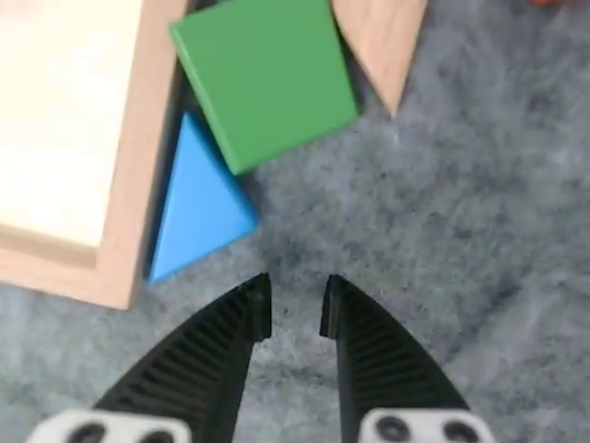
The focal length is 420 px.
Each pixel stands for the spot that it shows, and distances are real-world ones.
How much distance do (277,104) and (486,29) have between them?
5.6cm

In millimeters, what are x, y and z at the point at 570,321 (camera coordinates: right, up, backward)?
(86, -32, -128)

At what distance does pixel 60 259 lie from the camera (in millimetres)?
115

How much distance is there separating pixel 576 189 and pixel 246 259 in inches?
3.76

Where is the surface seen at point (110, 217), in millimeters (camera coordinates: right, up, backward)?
(-48, 0, -112)

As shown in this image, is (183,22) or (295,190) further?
(295,190)

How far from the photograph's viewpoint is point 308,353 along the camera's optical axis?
13.2 cm

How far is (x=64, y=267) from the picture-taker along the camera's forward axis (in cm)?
11.4

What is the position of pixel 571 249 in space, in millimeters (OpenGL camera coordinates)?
(82, -9, -122)

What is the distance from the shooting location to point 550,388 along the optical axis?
135 mm

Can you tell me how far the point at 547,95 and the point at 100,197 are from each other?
12.3cm

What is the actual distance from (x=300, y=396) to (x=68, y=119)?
10.7 cm

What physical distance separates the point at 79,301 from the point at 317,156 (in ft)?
0.274

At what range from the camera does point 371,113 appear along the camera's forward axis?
11.2 centimetres

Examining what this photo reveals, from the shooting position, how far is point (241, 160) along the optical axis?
0.104 meters

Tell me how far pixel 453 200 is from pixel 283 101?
55 mm

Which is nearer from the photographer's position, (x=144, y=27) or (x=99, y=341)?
(x=144, y=27)

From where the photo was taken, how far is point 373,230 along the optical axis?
121 mm

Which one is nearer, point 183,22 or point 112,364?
point 183,22

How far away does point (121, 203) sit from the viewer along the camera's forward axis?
11.0 centimetres

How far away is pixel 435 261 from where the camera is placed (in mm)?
123
